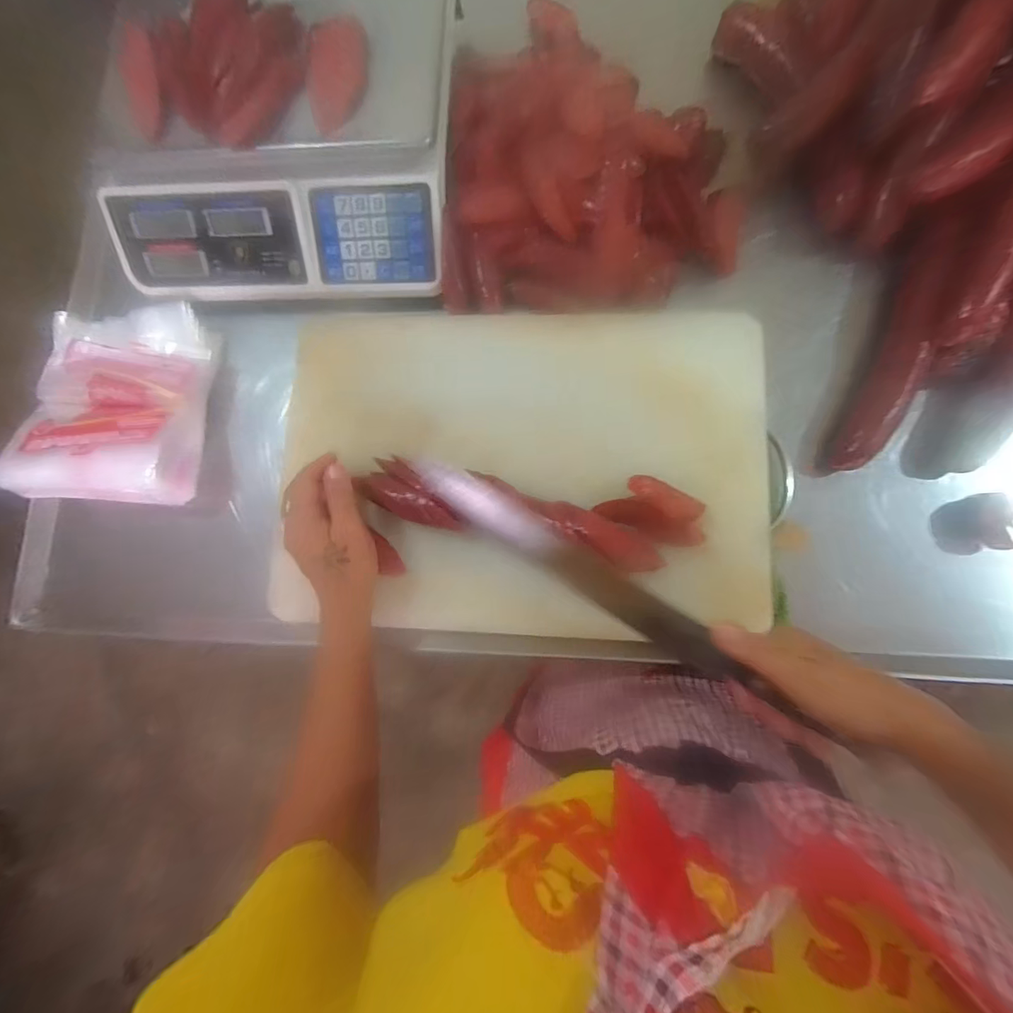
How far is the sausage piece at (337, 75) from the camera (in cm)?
39.6
